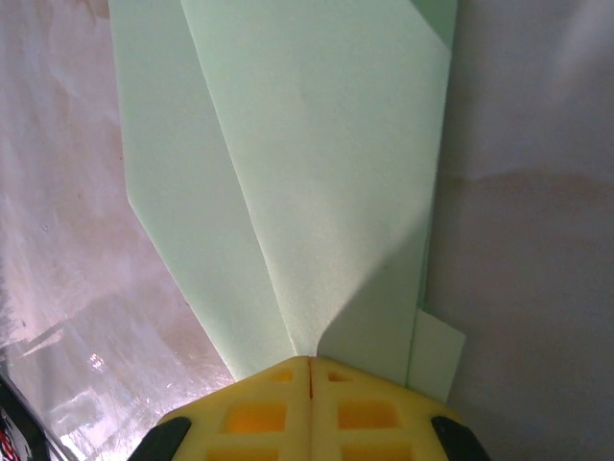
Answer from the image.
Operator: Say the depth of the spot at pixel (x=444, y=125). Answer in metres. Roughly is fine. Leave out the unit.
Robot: 0.06
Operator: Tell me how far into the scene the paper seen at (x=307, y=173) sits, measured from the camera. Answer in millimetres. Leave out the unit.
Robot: 79
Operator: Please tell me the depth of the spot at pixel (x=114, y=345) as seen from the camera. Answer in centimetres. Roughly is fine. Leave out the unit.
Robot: 16
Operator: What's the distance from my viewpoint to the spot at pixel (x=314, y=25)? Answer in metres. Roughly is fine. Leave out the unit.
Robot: 0.07
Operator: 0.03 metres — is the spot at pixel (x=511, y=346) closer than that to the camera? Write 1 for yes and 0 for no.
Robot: 0
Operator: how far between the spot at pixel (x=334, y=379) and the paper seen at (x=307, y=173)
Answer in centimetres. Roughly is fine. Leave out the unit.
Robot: 4
